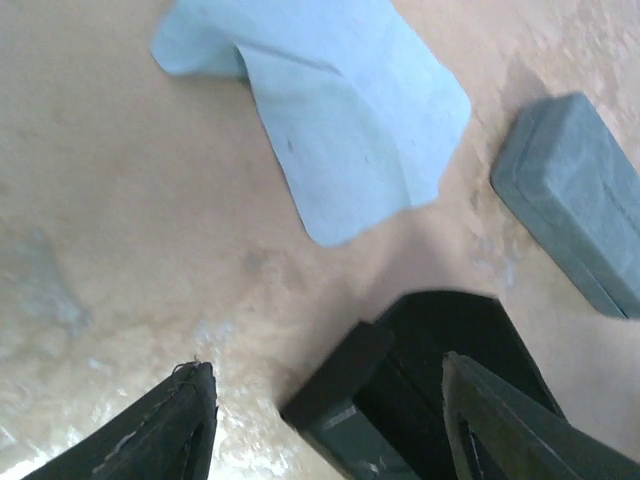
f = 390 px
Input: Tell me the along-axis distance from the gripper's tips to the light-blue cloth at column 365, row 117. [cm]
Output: 11.4 cm
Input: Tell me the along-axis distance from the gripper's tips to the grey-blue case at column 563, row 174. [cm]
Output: 12.5 cm
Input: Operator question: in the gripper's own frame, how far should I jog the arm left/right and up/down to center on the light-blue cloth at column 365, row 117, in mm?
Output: right 18 mm and up 46 mm
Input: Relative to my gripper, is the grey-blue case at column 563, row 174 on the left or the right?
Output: right
